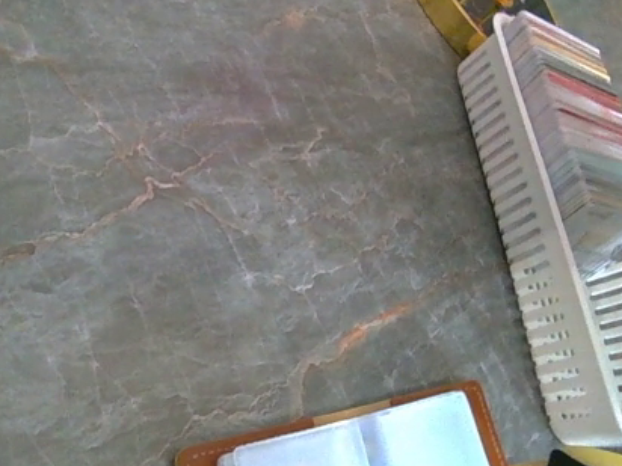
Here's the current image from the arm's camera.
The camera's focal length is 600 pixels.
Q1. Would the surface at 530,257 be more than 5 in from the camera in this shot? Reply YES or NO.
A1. YES

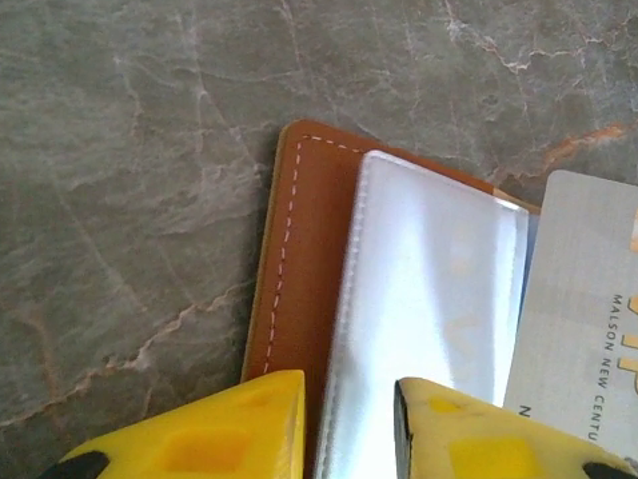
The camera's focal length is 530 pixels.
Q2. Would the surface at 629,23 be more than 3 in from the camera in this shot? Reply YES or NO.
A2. YES

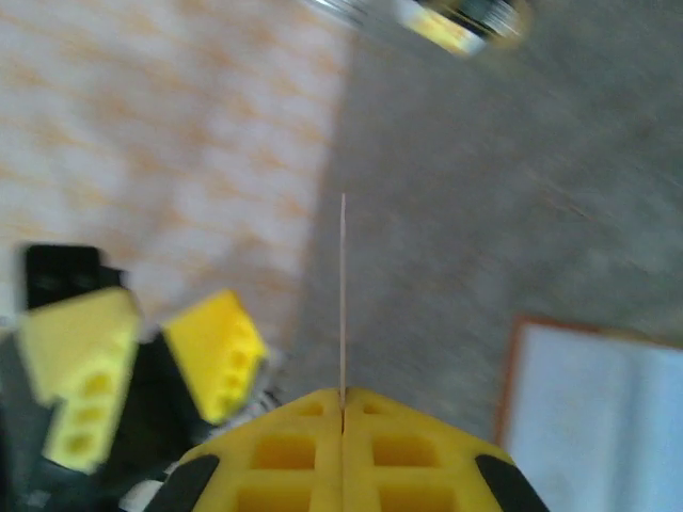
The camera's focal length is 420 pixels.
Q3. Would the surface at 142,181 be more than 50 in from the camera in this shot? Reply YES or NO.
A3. NO

